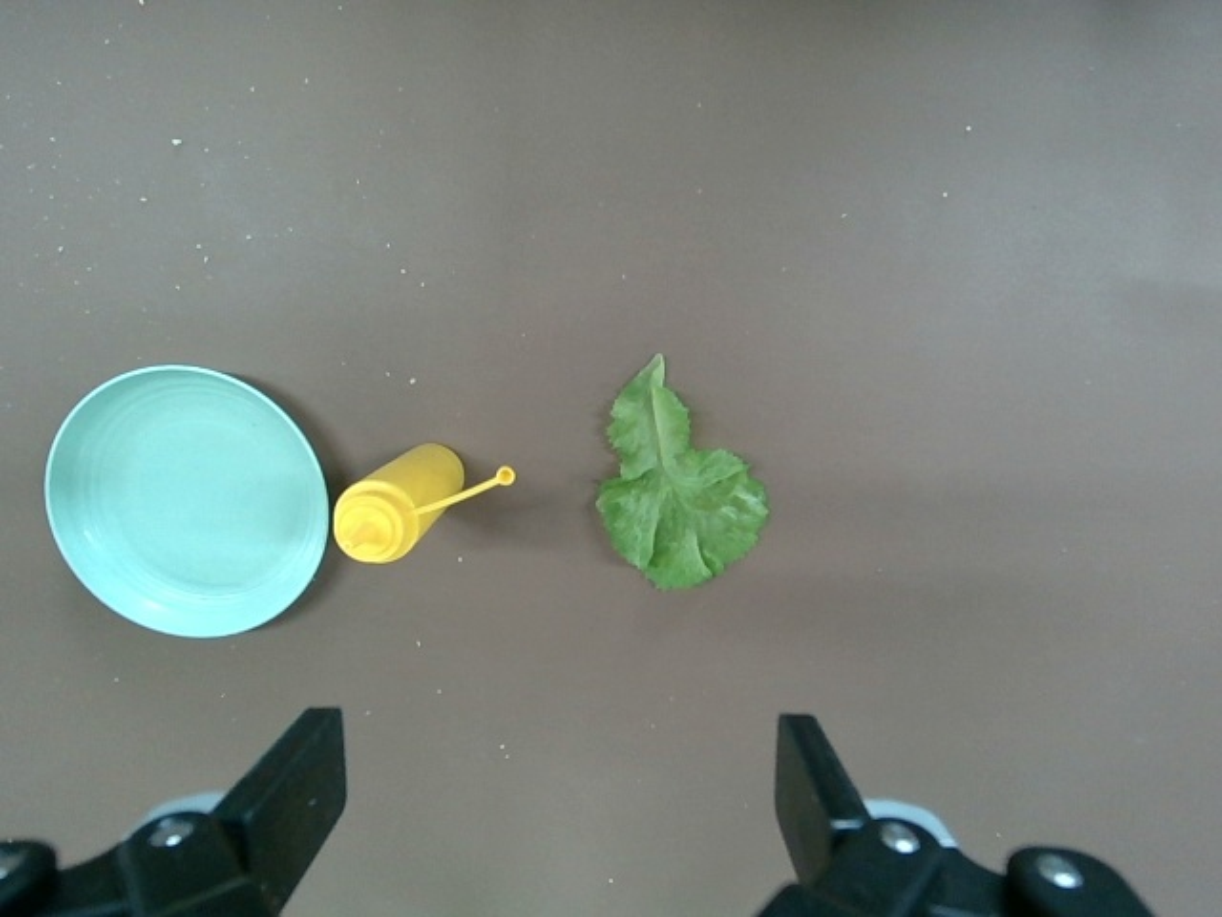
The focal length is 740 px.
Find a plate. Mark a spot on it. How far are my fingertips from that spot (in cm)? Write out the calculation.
Where the fingertips would meet: pixel (567, 730), depth ≈ 16.4 cm
Plate: pixel (188, 516), depth ≈ 54.1 cm
Ahead = object depth - fingertip depth = 54.1 - 16.4 = 37.7 cm
Right of the fingertips ≈ -30.4 cm
Down from the fingertips ≈ -1.9 cm
Distance = √(ahead² + right² + down²) = √(37.7² + (-30.4)² + (-1.9)²) = 48.5 cm
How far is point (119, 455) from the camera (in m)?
0.529
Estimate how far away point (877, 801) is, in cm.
59.5
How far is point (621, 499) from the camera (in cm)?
53.5
